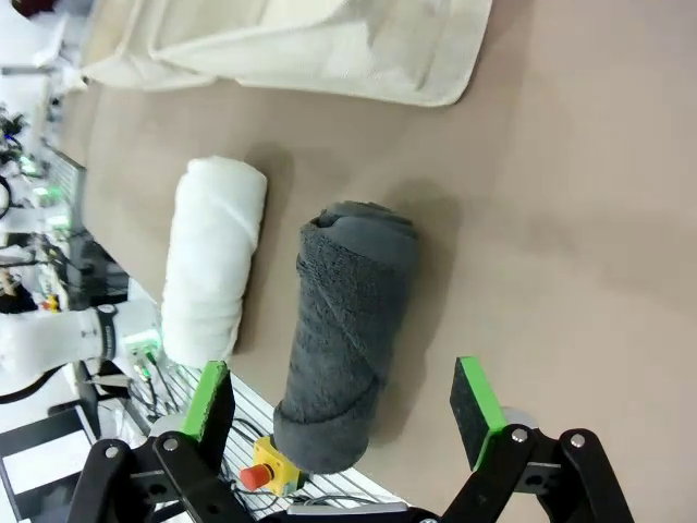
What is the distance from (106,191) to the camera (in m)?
0.700

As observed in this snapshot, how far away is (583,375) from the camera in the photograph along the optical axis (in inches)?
8.44

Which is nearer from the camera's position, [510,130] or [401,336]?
[510,130]

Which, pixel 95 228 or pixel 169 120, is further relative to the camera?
pixel 95 228

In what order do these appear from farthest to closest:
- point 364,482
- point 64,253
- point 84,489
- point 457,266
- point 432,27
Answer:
point 64,253
point 364,482
point 457,266
point 432,27
point 84,489

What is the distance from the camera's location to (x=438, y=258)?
27.5 cm

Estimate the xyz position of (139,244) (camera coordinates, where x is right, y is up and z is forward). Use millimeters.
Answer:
(-342, 41, 582)

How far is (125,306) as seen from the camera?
0.815 metres

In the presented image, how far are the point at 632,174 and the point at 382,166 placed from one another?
0.181m

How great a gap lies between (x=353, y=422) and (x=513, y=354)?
0.117m

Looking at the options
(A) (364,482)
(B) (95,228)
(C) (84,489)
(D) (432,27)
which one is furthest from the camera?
(B) (95,228)

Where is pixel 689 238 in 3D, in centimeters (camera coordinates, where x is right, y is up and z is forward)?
(19.9, 1.8, 16.9)

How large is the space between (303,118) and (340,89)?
5.3cm

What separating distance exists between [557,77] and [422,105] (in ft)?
0.325

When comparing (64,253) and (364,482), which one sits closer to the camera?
(364,482)

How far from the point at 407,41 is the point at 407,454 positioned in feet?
0.987

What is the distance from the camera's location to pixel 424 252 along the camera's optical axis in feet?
0.923

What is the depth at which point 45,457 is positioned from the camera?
0.799 metres

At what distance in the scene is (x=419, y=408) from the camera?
0.289m

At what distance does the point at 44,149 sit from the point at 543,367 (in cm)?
355.2

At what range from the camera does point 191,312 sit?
0.358m

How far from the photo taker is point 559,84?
0.688 feet

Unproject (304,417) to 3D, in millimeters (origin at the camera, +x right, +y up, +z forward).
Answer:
(-32, -105, 265)
